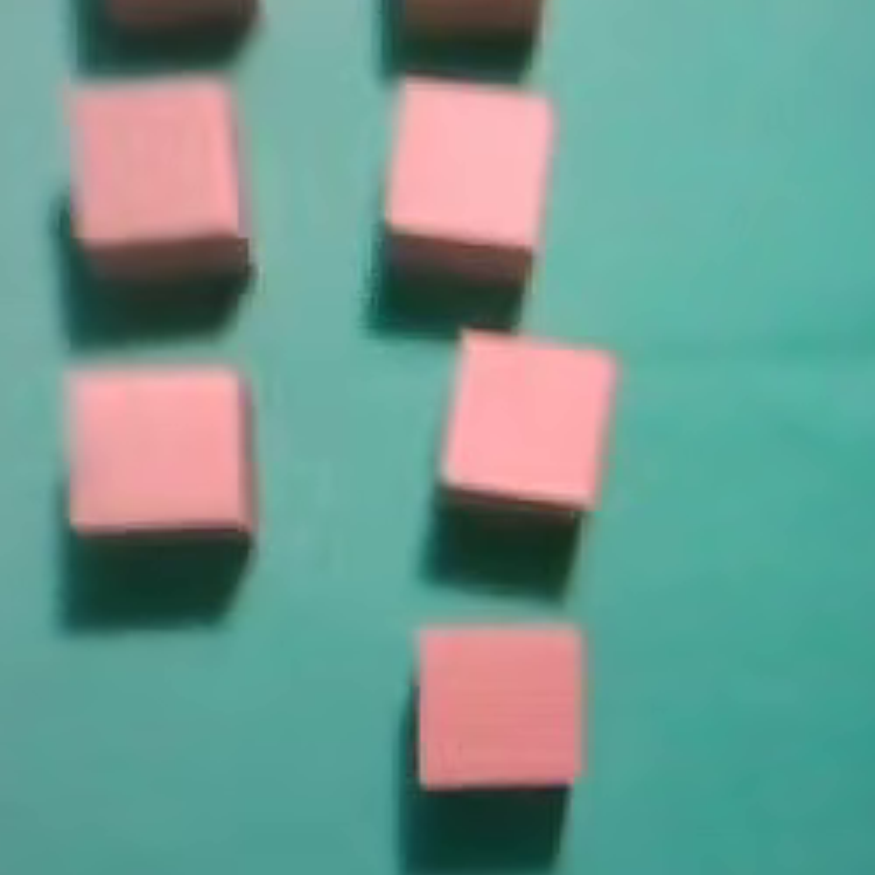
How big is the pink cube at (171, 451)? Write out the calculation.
Real span ~ 3.1 cm
Edges: (71, 451), (250, 451)
Span in pixels = 250 - 71 = 179 px
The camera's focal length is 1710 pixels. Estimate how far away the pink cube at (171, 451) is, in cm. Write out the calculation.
Depth = focal length * real span / span in pixels = 1710 * 3.1 / 179 = 29.6 cm
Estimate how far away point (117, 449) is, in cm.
30.7
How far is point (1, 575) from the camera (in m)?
0.325
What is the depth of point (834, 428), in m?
0.351
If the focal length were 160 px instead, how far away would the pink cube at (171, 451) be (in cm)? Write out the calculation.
Depth = focal length * real span / span in pixels = 160 * 3.1 / 179 = 2.8 cm
